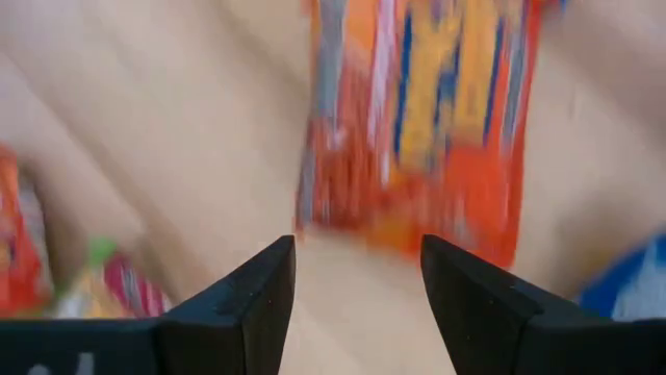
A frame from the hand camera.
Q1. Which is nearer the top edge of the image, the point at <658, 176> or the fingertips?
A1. The point at <658, 176> is closer to the top edge than the fingertips.

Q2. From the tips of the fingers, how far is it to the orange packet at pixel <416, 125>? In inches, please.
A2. The fingertips are 2.9 in from the orange packet at pixel <416, 125>.

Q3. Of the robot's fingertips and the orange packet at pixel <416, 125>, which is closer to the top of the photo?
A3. The orange packet at pixel <416, 125> is nearer the top of the photo than the robot's fingertips.

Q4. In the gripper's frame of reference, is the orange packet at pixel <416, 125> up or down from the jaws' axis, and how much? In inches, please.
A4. The up/down move of the end effector in its own frame that lines it up with the orange packet at pixel <416, 125> is 1.1 in up.

